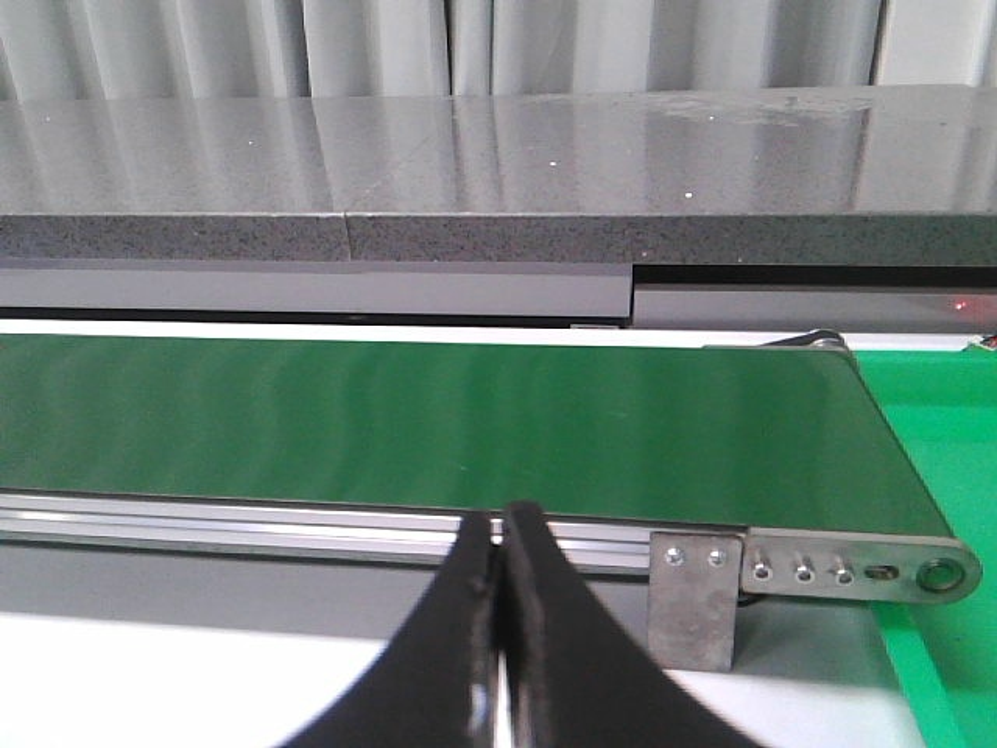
To line the gripper up with the green conveyor belt @ (x=422, y=429), it needs to move 0.036 m left.
The along-axis distance from the fingertips to the green conveyor belt @ (x=422, y=429) works out to 0.228 m.
